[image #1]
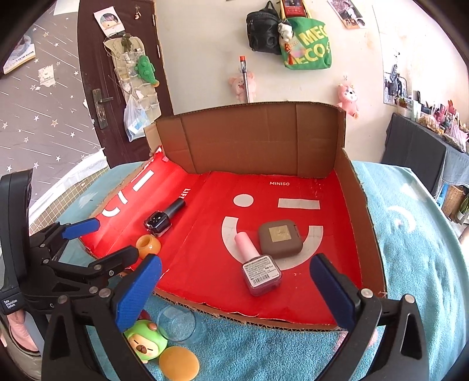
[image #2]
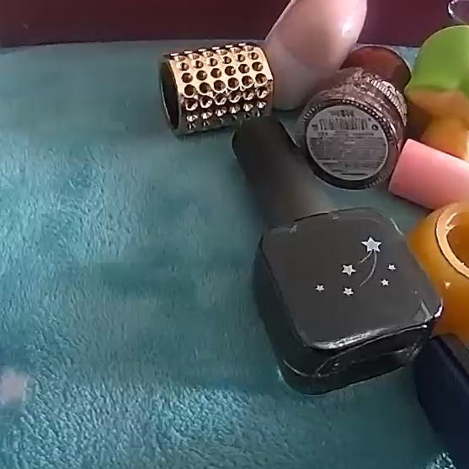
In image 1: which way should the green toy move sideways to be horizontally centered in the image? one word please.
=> Right.
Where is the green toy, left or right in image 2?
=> Right.
